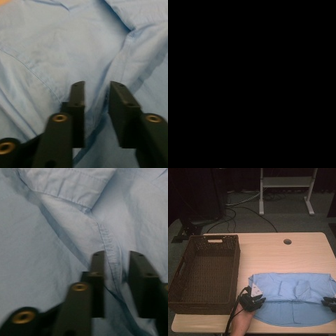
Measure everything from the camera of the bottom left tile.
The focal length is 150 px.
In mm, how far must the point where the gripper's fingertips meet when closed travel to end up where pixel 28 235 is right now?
72

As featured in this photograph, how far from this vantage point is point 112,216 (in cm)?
11.6

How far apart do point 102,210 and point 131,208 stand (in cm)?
2.4

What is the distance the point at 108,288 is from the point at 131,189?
0.093 meters

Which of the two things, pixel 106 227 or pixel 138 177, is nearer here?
pixel 106 227

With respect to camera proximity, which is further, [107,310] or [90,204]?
[90,204]

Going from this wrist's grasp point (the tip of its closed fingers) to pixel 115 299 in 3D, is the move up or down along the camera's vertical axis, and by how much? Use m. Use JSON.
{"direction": "down", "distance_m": 0.021}

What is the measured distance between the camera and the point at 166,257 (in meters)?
0.095

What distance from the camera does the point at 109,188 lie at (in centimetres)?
13.2

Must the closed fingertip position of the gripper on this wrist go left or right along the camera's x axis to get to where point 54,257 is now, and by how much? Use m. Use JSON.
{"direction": "left", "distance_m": 0.040}

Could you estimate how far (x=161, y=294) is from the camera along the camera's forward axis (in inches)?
2.33

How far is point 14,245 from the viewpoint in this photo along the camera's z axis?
12.5 centimetres

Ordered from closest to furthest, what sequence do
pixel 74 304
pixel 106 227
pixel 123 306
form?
pixel 74 304
pixel 123 306
pixel 106 227

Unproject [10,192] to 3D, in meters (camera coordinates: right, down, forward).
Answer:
(-0.068, -0.056, 0.152)

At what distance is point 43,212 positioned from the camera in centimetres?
13.7

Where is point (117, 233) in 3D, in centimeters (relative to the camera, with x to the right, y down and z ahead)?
(2.4, -1.3, 10.6)

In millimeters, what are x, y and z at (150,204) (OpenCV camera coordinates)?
(54, -39, 120)

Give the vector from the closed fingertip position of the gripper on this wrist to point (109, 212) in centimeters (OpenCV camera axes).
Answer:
(-0.2, -3.8, 0.8)

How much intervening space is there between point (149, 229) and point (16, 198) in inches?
4.80

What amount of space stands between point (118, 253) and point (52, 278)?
0.045 m

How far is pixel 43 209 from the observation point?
0.140 m

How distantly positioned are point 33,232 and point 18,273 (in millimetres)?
36

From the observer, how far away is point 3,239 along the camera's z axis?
12.8cm

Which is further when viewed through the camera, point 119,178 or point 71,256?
point 119,178

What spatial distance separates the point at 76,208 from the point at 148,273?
0.224 ft

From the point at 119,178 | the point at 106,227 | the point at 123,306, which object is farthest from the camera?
the point at 119,178

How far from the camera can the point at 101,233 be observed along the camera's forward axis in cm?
10.3
